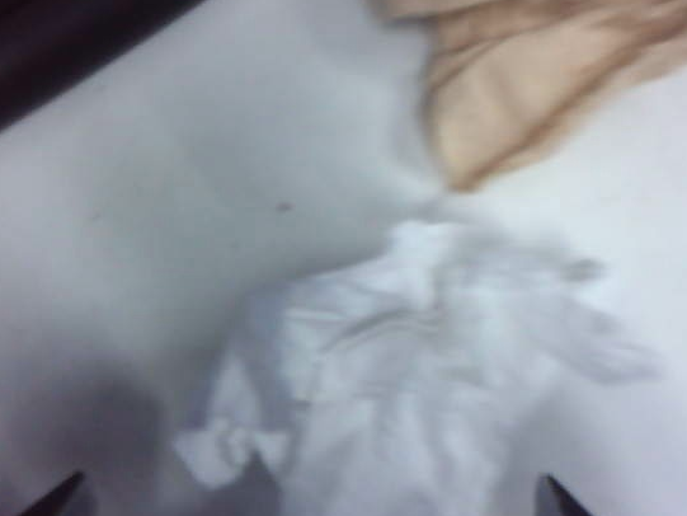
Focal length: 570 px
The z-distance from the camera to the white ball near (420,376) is 135 mm.
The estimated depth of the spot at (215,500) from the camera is 129 mm.
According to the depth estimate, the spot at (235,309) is 134 mm from the camera.
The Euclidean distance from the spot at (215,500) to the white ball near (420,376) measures 53 mm.
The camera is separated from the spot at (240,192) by 138 mm.
